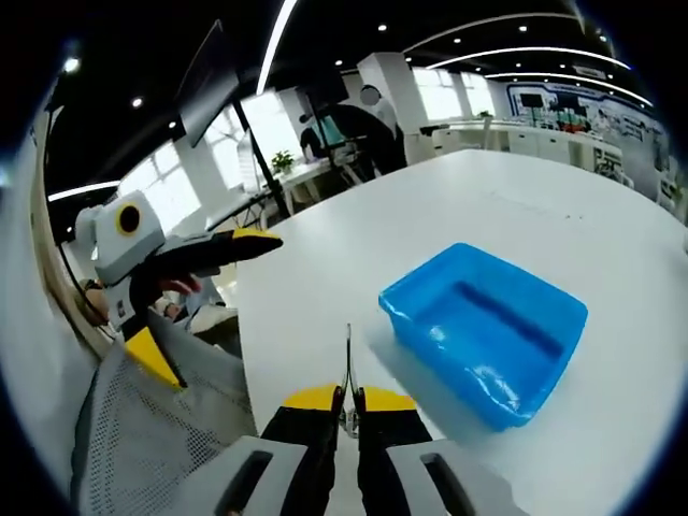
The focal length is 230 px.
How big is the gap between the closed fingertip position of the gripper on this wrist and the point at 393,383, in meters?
0.08

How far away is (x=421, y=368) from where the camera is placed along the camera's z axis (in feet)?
0.62

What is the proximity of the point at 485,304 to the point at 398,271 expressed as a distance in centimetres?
13.5

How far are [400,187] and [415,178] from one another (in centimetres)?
8.7

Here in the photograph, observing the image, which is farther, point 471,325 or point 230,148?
point 230,148

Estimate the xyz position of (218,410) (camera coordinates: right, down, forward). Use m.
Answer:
(-0.142, 0.148, 0.190)

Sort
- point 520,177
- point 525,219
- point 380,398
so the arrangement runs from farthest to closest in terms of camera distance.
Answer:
1. point 520,177
2. point 525,219
3. point 380,398

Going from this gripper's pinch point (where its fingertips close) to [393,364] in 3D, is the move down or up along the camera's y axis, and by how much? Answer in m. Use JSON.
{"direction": "down", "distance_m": 0.023}

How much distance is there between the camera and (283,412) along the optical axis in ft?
0.23

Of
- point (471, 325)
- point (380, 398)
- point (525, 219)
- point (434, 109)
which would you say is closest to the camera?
point (380, 398)

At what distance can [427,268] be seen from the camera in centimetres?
22.0

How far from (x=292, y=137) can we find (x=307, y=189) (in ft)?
5.46

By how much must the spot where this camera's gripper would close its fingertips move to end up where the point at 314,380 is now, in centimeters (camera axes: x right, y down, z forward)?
(-3.8, 4.4, 8.9)

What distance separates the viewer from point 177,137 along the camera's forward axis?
2.68m

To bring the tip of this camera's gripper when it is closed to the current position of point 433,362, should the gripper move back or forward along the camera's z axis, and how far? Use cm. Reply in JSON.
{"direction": "forward", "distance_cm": 4.6}

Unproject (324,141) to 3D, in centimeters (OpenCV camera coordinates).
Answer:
(-18.6, -108.5, 158.9)

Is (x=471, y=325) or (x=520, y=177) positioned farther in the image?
(x=520, y=177)

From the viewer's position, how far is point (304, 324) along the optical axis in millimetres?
290

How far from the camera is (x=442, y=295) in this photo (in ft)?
0.80

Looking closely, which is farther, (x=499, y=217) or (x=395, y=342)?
(x=499, y=217)

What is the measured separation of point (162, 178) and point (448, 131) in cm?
479.6

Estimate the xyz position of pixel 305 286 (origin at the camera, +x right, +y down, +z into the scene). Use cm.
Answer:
(-6.6, 1.6, 36.1)

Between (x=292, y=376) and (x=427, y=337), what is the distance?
0.15 m

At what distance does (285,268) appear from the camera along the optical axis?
43.7 cm

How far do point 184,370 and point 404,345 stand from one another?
9.64 inches

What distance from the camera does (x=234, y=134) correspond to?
10.421 feet

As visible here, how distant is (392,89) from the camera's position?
111.90 inches
